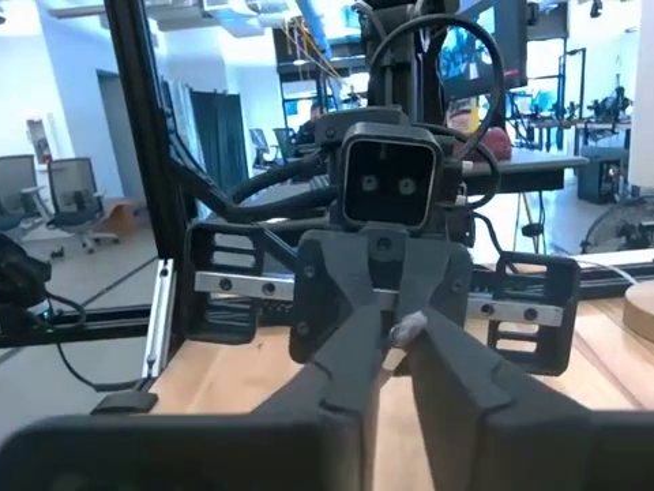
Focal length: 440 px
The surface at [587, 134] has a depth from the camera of 4.4 metres.
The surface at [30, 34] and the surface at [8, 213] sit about 1.8 metres from each other.
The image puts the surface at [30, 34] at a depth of 4.6 metres.
